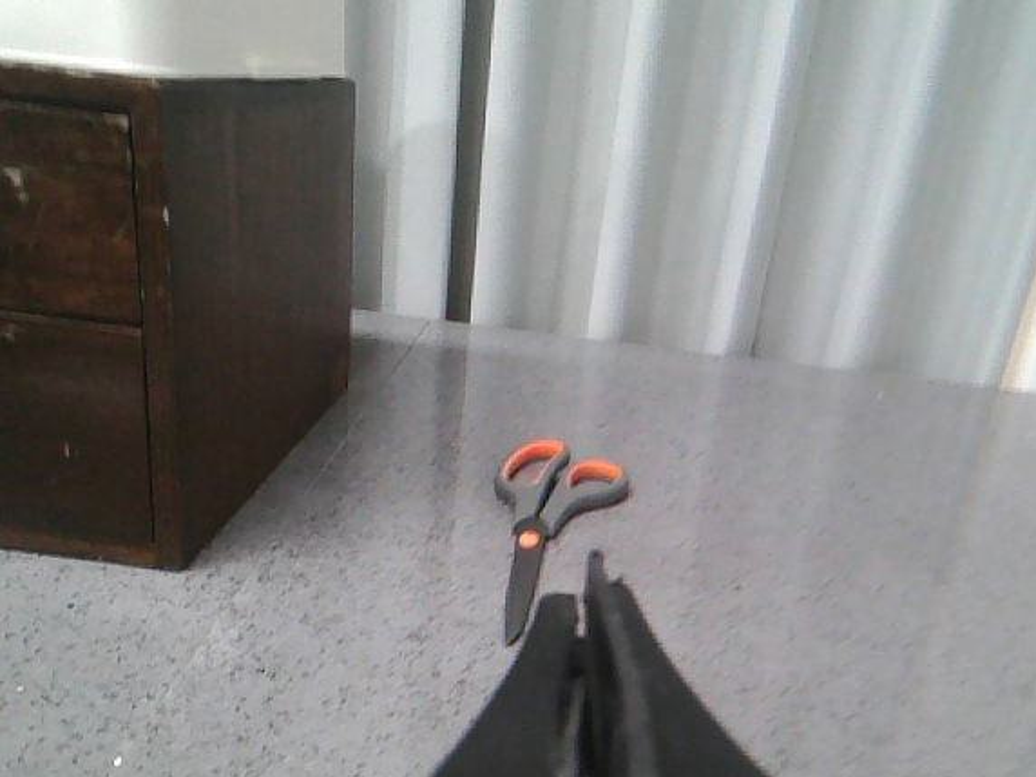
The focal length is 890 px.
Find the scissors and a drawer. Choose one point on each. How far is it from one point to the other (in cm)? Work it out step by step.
Scissors: at (593, 484), depth ≈ 53.3 cm
Drawer: at (66, 158), depth ≈ 34.1 cm
Offset across the image ≈ 24.7 cm
Depth offset = 53.3 - 34.1 = 19.2 cm
Total distance = √(offset across the image² + depth offset²) = √(24.7² + 19.2²) = 31.3 cm
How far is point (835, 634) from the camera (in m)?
0.424
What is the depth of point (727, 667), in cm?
39.1
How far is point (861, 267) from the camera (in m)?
0.796
